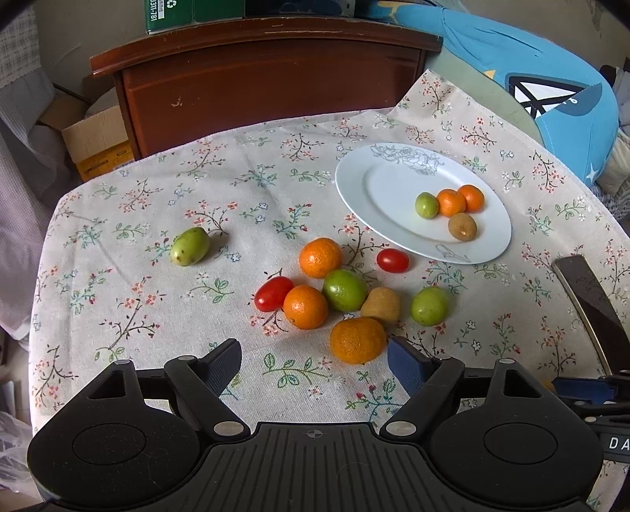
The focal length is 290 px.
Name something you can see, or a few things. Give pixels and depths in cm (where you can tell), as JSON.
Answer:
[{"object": "white plate", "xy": [378, 189], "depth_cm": 29.9}, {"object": "brown wooden cabinet", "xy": [267, 82], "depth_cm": 32.1}, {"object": "blue cushion", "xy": [543, 78]}]

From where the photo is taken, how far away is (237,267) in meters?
0.23

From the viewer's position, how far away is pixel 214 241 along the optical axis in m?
0.25

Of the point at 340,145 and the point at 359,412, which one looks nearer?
the point at 359,412

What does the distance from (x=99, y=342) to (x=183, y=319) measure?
0.08 m

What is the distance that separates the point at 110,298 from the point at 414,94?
47.3 centimetres

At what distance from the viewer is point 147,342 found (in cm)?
18.3

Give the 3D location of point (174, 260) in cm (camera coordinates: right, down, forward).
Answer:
(-11.2, -0.9, 21.4)

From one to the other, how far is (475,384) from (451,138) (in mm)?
418

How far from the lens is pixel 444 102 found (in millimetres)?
371

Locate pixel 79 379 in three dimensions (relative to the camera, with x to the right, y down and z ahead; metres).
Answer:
(-0.174, 0.080, 0.154)

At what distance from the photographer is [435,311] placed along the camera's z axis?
7.53 inches

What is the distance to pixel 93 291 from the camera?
201mm

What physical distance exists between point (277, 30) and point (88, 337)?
0.37 meters

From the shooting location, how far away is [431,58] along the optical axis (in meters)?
0.36

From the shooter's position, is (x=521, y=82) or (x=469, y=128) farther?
(x=469, y=128)

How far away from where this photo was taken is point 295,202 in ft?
0.93

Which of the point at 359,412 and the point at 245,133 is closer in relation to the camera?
the point at 359,412
